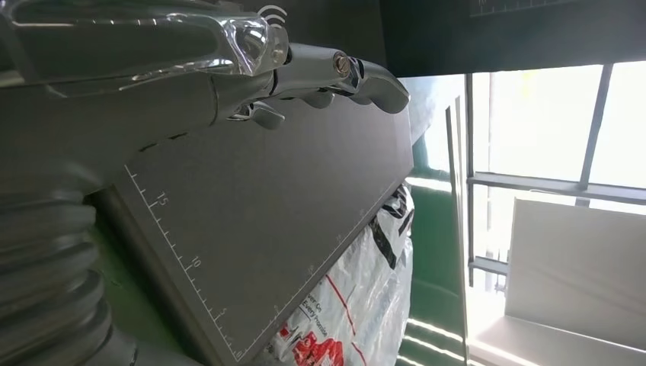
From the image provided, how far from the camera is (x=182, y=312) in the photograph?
20.6 cm

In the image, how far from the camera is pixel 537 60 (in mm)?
305

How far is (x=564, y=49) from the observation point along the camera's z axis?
289mm

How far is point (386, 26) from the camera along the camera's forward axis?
14.65 inches

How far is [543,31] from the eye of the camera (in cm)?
29.2

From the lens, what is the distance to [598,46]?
0.905 feet

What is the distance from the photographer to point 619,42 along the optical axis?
0.876 feet

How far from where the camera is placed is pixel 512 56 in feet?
1.034
